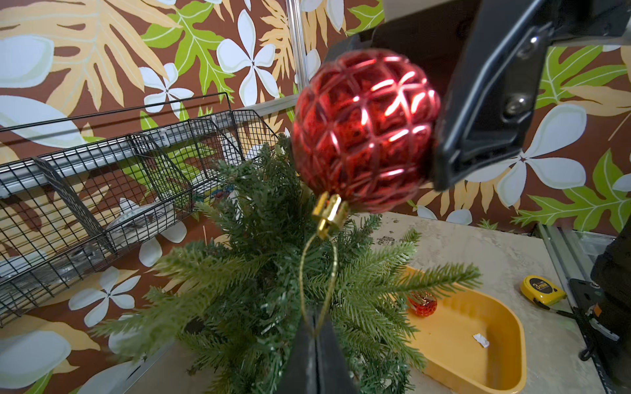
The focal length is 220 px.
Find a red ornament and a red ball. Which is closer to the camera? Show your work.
Red ornament: at (424, 308), depth ≈ 42.8 cm
Red ball: at (369, 103), depth ≈ 6.1 cm
Depths: 6.1 < 42.8
Answer: red ball
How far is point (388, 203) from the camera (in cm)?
7.4
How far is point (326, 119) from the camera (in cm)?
6.6
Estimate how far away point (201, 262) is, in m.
0.105
